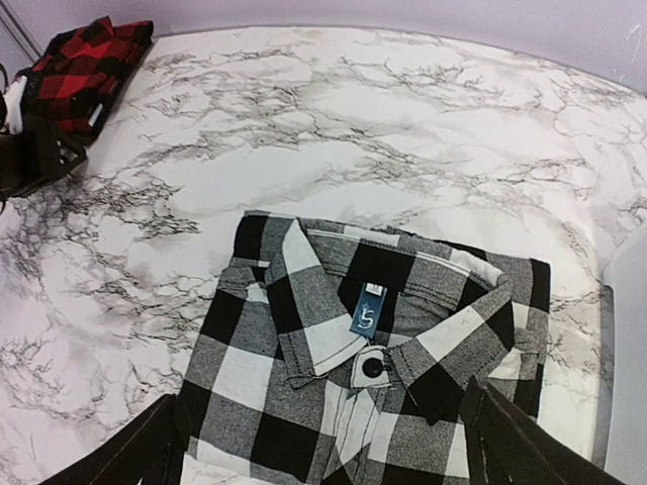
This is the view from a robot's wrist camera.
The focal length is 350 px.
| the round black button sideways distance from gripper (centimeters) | right 3.4 |
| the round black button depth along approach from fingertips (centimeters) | 8.7 |
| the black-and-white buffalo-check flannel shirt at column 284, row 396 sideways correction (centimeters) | left 1.9 |
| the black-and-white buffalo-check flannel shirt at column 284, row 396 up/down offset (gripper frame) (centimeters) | down 8.4 |
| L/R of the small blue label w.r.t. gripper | right |
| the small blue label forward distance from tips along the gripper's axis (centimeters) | 11.7 |
